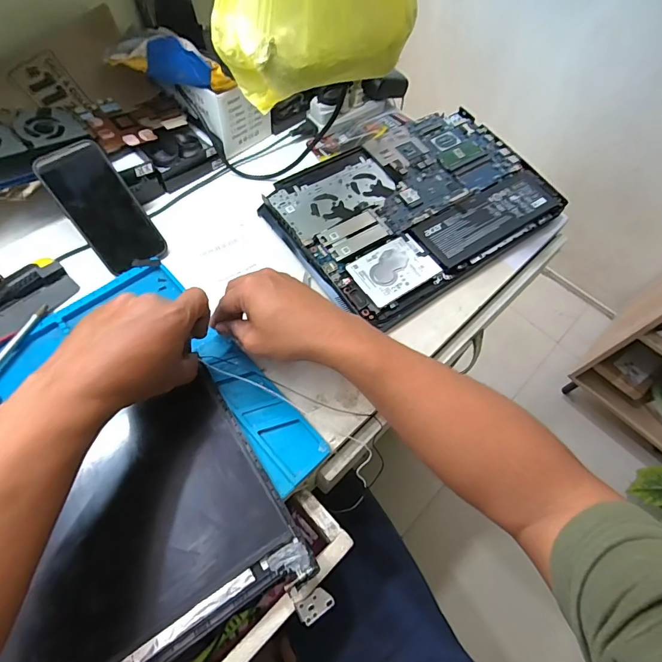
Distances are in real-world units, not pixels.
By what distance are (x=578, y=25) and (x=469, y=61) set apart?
0.995ft

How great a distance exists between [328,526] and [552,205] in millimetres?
506

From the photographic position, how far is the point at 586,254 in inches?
52.69

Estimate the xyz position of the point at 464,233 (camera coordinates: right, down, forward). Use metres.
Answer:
(0.172, -0.127, 0.518)

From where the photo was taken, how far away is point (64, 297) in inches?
18.09

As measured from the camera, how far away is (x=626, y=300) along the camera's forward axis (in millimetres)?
1329

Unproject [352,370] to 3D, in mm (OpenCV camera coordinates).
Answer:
(19, 34, 349)

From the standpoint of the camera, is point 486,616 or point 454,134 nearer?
point 454,134

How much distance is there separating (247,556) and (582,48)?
57.63 inches

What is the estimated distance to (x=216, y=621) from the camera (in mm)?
324

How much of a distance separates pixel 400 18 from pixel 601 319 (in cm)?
138.0

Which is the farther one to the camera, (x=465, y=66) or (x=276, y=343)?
(x=465, y=66)

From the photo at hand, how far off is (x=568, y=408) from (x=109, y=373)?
4.332ft

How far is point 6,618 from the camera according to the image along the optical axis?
0.749 feet

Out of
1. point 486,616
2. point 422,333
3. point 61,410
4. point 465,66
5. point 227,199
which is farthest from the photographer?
point 465,66

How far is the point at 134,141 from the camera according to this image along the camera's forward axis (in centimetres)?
52.8

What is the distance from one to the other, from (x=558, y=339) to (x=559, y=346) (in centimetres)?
2.5

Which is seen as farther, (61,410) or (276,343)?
(276,343)

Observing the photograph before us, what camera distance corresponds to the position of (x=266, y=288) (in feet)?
1.19

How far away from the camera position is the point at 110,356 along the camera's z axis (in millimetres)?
299

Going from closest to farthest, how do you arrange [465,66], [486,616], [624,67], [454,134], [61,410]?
[61,410] < [454,134] < [486,616] < [624,67] < [465,66]

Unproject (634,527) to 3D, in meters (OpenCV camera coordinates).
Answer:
(0.203, 0.131, 0.268)

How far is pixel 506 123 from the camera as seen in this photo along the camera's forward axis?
4.328ft
